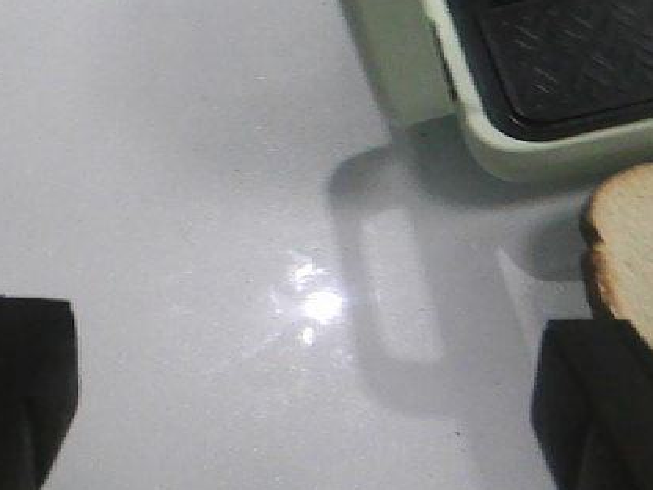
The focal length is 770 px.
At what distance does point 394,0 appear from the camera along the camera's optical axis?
275mm

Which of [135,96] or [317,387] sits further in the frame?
[135,96]

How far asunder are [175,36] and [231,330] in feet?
0.832

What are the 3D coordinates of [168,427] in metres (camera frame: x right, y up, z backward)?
(-0.077, -0.088, -0.382)

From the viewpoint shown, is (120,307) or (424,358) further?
(120,307)

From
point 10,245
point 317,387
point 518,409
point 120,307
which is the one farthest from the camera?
point 10,245

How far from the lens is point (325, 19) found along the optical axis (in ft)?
1.748

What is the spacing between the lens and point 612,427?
8.7cm

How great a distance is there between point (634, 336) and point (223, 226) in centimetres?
35.4

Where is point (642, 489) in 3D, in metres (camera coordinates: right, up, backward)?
(0.031, -0.024, -0.078)

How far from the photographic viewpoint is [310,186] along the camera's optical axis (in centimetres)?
45.1

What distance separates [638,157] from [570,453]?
0.310 m

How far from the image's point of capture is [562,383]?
0.332 feet

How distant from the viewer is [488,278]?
15.51 inches

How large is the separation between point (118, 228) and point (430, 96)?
225 millimetres

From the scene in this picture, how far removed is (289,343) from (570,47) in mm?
211

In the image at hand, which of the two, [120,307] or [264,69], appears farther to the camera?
[264,69]

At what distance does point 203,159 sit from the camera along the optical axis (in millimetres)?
479

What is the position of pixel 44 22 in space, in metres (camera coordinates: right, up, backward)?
(-0.222, 0.175, -0.595)

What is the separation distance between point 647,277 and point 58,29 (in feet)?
1.528

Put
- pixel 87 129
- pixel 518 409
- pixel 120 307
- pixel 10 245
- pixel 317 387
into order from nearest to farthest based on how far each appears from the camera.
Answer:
pixel 518 409 → pixel 317 387 → pixel 120 307 → pixel 10 245 → pixel 87 129

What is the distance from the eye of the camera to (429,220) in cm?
42.0

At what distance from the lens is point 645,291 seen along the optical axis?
1.064 feet
